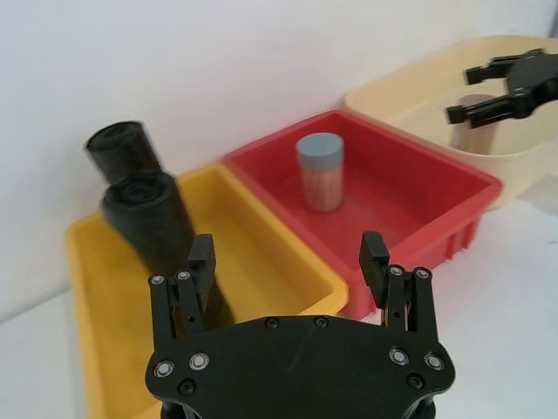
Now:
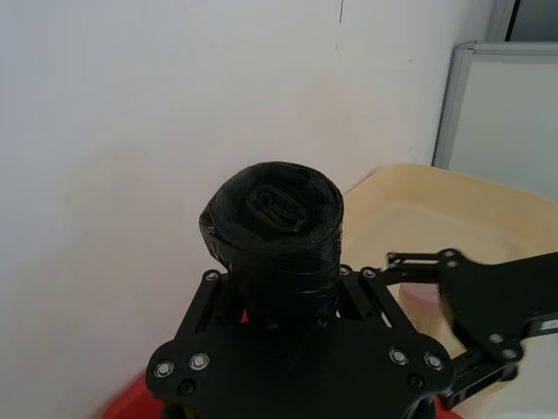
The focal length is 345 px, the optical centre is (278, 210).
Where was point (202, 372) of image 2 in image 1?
on the gripper
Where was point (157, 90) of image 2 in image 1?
out of view
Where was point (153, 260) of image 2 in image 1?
[260, 58]
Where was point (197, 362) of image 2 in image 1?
on the gripper
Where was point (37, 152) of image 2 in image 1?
out of view
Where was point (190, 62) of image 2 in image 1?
out of view
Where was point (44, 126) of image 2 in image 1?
out of view
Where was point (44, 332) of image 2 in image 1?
[198, 82]
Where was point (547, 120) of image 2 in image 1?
out of view
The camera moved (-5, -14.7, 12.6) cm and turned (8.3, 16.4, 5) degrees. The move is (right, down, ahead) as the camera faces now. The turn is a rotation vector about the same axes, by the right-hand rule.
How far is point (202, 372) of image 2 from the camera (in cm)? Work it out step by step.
Same point in image 1: it moves with the camera, so can't triangulate
Estimated depth ~ 10.3 cm
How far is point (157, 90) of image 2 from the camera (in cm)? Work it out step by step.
Same point in image 1: out of view, so can't triangulate
Estimated depth ~ 22.2 cm
